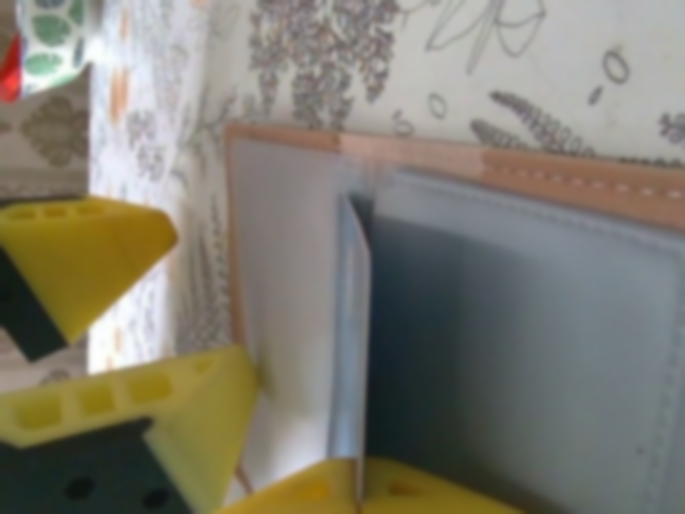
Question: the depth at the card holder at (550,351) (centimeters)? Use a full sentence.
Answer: In camera coordinates, the card holder at (550,351) has a depth of 7.8 cm.

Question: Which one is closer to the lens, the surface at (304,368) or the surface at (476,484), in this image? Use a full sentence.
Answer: Of the surface at (304,368) and the surface at (476,484), the shallower in depth is the surface at (476,484).

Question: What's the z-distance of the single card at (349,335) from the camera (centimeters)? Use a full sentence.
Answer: The distance from the camera to the single card at (349,335) comes out to 11.9 cm.

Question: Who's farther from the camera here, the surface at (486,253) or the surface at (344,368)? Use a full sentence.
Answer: Depth comparison of the surface at (486,253) and the surface at (344,368): the farther is the surface at (344,368).

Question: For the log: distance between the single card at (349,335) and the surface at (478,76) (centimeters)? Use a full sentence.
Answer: The estimated distance from the surface at (478,76) to the single card at (349,335) is 5.4 cm.

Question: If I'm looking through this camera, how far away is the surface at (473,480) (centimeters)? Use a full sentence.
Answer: The range from the camera to the surface at (473,480) is 9.2 cm.

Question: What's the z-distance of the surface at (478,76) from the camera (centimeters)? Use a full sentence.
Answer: Looking through the camera, the surface at (478,76) is about 9.3 cm away.

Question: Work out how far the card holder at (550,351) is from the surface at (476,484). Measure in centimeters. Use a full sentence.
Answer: The direct distance between the card holder at (550,351) and the surface at (476,484) works out to 2.7 cm.

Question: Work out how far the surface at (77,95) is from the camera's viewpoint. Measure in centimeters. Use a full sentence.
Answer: From the lens, the surface at (77,95) is about 60.5 cm away.

